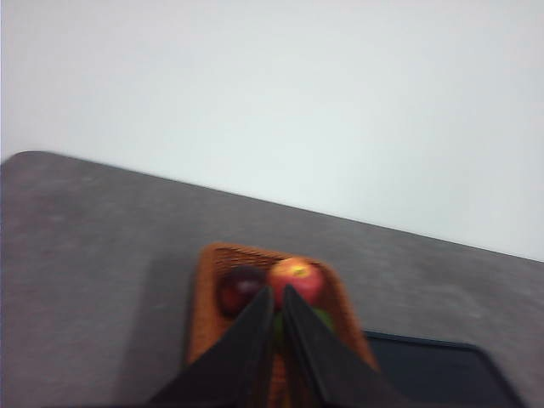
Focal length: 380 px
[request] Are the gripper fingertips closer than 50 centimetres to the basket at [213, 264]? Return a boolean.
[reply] true
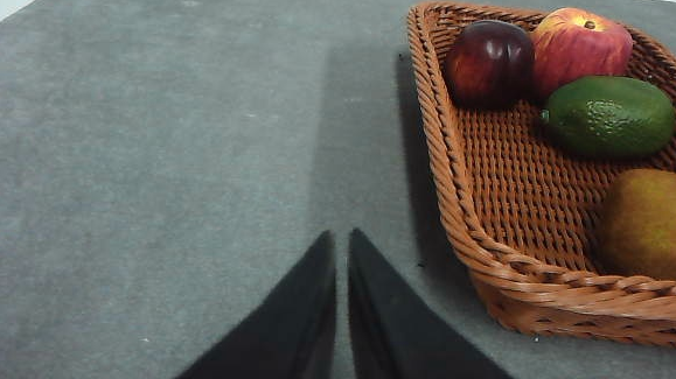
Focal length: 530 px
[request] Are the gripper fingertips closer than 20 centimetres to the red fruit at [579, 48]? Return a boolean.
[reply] false
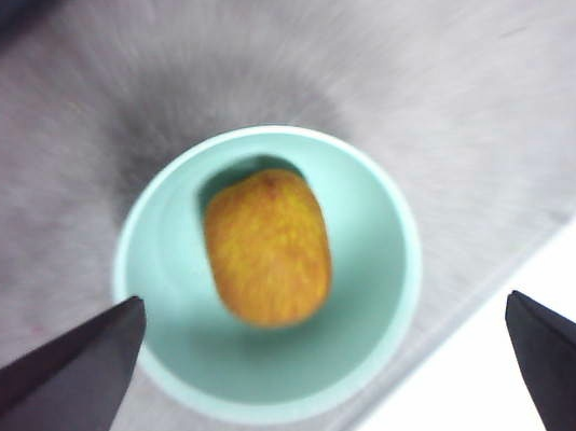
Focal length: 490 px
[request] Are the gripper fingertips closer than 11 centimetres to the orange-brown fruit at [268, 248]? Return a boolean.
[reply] true
